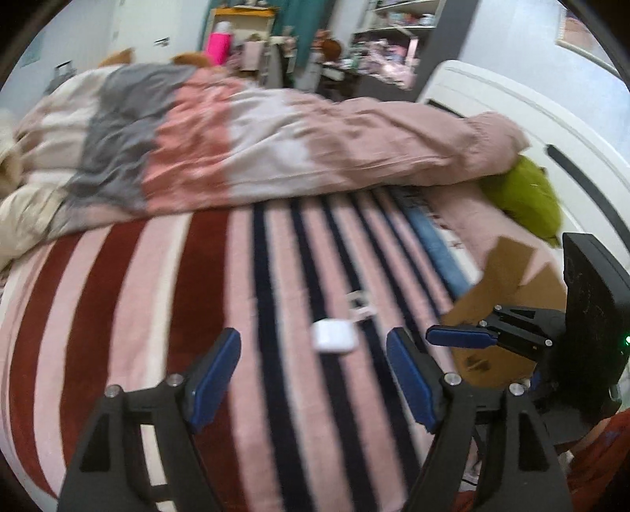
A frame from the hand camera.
[request] how far is it the brown cardboard box at 489,287 to point 286,75
[reply] 1.995 m.
[request] what is distance of the brown cardboard box at 489,287 to the camera
[reply] 0.249 m.
[request] Distance of the small white rounded plastic case at 335,335 from the lens?
[reply] 0.282 m.
[request] Guess how far the soft pink striped blanket at 158,315 is from the lens.
[reply] 0.243 m.
[request] Quick one: depth of point 363,260?
[reply] 0.402 m.
